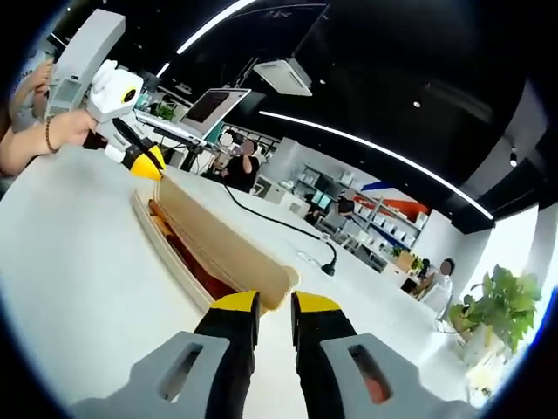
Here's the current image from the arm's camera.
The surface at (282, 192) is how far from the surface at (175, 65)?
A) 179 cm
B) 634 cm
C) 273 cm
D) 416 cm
D) 416 cm
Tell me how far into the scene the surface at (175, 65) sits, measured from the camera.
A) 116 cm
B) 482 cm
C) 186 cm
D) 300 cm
D) 300 cm
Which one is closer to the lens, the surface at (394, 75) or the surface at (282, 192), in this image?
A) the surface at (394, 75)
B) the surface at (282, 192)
A) the surface at (394, 75)
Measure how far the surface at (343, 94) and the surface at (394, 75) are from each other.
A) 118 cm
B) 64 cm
A) 118 cm
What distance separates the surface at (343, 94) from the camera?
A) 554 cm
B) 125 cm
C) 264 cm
C) 264 cm
